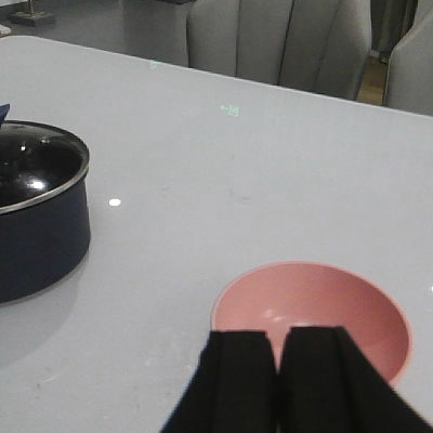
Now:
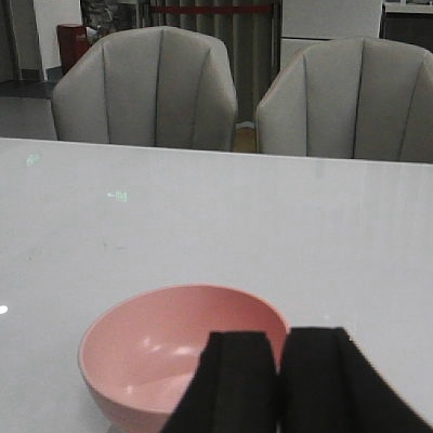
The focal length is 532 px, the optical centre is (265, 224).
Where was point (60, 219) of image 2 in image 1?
[190, 158]
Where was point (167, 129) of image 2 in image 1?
[294, 61]
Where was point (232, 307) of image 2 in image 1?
[352, 294]
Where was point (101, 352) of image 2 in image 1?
[228, 318]
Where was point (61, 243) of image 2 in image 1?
[191, 184]
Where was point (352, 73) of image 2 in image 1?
out of view
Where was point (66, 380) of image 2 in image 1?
[191, 329]
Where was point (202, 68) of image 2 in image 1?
out of view
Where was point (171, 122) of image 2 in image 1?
[299, 54]
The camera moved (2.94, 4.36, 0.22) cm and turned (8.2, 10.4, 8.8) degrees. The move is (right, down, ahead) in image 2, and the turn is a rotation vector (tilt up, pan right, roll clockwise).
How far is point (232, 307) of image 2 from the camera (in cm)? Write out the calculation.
Same point in image 1: (352, 294)
Lens distortion: small
Corrected for the turn = (352, 294) rotated by (-8.2, -10.4, -8.8) degrees = (272, 365)
Parallax in y = 365 - 307 = 58 px
Pixels from centre = 365 - 224 = 141 px
Depth = (focal length × move down - pixels from centre × move ahead) / parallax = (532 × 4.36 - 141 × 0.22) / 58 = (2319.52 - 31.02) / 58 = 2288.5 / 58 = 39.5 cm
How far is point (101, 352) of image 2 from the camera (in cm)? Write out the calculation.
Same point in image 1: (228, 318)
Lens distortion: small
Corrected for the turn = (228, 318) rotated by (-8.2, -10.4, -8.8) degrees = (148, 416)
Parallax in y = 416 - 352 = 64 px
Pixels from centre = 416 - 224 = 192 px
Depth = (focal length × move down - pixels from centre × move ahead) / parallax = (532 × 4.36 - 192 × 0.22) / 64 = (2319.52 - 42.24) / 64 = 2277.28 / 64 = 35.6 cm
